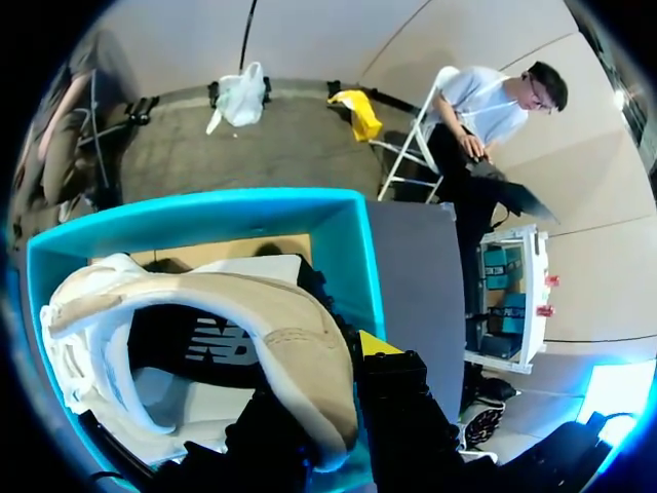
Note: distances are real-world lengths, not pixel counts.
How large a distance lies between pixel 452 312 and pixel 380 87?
5.409 ft

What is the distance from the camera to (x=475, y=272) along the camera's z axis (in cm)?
114.4

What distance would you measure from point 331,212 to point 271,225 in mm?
65

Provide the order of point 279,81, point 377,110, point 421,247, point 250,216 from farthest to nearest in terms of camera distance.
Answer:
point 377,110 → point 279,81 → point 421,247 → point 250,216

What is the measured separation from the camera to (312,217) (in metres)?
0.20

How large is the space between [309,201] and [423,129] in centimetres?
108.9

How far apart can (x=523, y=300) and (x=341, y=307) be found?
3.928ft

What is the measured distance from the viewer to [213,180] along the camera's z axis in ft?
2.96

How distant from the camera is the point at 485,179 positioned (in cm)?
59.4

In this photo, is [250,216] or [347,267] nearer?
[250,216]

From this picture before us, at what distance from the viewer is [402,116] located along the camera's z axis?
156.1 centimetres

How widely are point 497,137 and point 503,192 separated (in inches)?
21.65

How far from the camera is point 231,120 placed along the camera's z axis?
0.94 metres

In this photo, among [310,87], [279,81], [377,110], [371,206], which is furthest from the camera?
[377,110]

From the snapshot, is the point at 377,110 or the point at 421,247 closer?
the point at 421,247

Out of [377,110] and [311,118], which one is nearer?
[311,118]

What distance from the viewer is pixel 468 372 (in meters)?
1.19

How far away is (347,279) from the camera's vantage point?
18.9cm

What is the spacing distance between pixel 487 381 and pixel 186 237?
1.69 meters

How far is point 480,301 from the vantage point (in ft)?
3.65

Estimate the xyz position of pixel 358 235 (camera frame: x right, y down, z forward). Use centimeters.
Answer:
(1.2, -1.3, 16.3)

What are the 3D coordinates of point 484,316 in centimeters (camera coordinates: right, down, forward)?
(86.7, 39.5, 108.9)

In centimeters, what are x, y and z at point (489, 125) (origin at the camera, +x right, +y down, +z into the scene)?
(74.6, -65.0, 77.8)
